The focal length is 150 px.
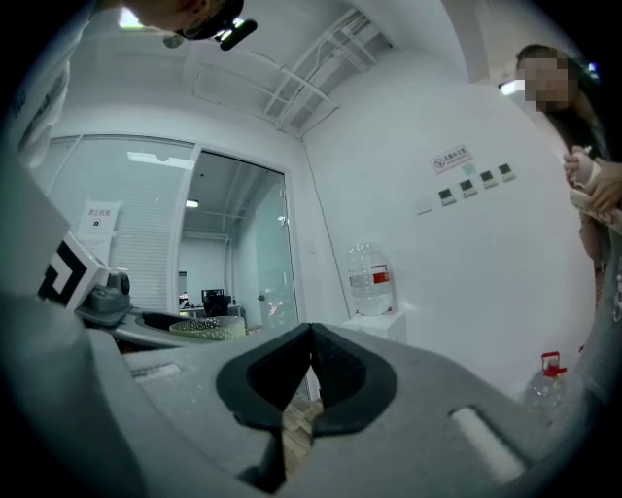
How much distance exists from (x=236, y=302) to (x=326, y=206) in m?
4.007

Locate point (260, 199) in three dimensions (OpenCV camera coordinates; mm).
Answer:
(-768, -757, 2101)

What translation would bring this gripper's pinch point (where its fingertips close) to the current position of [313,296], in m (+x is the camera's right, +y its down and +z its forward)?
(0.026, 0.387, 1.238)

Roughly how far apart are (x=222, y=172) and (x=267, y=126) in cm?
165.6

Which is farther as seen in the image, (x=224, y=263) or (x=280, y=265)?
(x=224, y=263)

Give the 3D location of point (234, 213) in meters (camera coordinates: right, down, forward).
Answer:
(-2.115, -0.996, 3.712)

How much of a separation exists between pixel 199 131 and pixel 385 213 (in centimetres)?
198.9

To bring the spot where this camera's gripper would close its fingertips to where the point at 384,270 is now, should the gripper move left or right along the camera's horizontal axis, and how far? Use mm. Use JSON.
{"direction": "right", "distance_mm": 446}

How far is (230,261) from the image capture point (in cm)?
427.2

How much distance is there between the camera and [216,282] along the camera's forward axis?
3.853 meters

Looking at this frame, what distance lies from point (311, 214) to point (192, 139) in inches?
59.39

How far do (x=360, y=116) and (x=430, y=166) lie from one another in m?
0.950

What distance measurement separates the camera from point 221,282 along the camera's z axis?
12.902ft

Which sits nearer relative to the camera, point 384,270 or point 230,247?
point 384,270

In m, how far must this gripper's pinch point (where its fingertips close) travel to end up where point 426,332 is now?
1.043

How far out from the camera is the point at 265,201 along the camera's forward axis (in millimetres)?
1948

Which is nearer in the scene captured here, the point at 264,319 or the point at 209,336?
the point at 209,336

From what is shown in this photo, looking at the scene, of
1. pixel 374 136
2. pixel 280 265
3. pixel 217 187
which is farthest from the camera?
pixel 217 187

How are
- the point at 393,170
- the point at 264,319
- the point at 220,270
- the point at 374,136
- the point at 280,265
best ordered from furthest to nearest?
the point at 220,270 > the point at 264,319 > the point at 280,265 > the point at 374,136 > the point at 393,170

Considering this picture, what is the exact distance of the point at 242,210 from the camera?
3.615m

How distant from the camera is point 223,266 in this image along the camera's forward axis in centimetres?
409.6

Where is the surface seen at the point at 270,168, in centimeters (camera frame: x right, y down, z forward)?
(-46.6, -92.5, 152.0)

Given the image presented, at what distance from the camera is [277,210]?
5.373 feet

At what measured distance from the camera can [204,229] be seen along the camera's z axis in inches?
154.00

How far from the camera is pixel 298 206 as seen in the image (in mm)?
1544

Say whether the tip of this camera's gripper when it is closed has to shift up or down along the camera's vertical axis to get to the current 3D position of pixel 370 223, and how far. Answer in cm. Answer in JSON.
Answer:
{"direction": "up", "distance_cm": 25.6}

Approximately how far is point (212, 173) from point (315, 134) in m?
2.325
